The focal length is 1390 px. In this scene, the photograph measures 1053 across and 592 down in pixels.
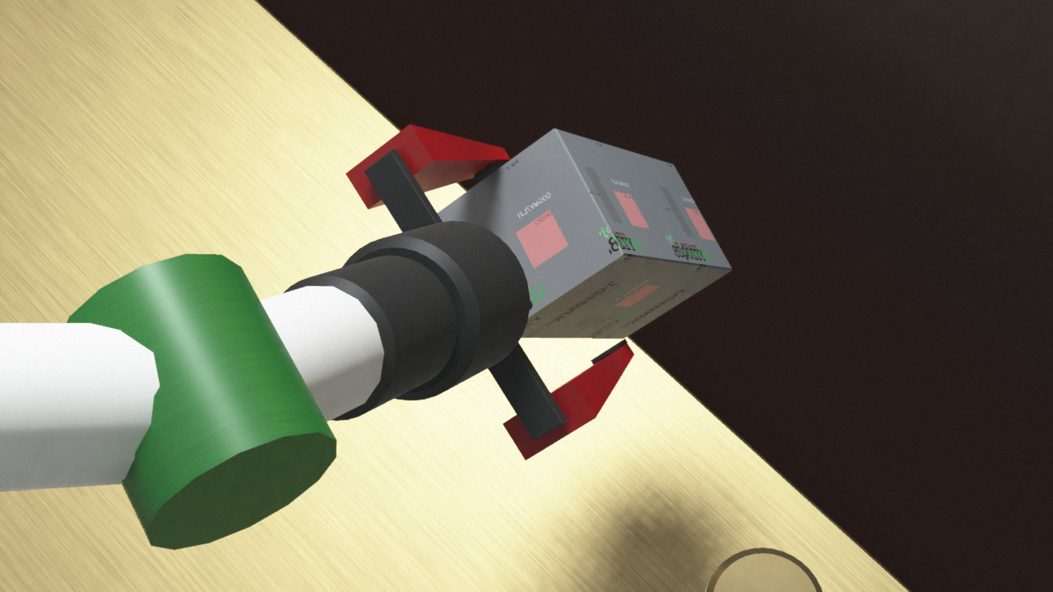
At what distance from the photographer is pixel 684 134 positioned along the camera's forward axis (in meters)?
1.14

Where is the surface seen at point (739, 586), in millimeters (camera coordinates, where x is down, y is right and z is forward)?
(159, 116, 757)

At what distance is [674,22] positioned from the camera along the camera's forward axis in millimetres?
1016

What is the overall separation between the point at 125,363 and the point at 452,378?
0.16 meters

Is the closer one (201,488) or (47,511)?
(201,488)

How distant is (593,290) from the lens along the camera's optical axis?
2.090 ft

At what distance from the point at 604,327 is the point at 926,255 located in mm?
358

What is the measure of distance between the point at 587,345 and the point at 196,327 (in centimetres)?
60.0

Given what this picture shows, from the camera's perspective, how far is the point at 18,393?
13.14 inches

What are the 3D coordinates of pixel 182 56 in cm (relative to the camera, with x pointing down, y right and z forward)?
(-18.3, -26.2, 105.5)

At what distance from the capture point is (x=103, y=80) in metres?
1.05

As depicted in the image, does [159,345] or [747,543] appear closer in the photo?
[159,345]

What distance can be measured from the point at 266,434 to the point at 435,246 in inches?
5.92

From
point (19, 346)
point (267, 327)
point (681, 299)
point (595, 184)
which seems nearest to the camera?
point (19, 346)

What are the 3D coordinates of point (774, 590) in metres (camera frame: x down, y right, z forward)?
(0.161, 0.135, 0.755)

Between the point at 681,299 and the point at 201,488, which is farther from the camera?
the point at 681,299

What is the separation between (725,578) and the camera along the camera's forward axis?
759 millimetres

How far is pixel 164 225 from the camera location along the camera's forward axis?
39.37 inches

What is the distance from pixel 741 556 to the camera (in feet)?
2.51

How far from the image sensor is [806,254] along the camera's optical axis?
3.692 ft

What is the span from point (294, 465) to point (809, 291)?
2.814 feet

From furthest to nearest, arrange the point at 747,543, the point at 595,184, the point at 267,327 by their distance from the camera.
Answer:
the point at 747,543, the point at 595,184, the point at 267,327

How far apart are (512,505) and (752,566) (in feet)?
0.65
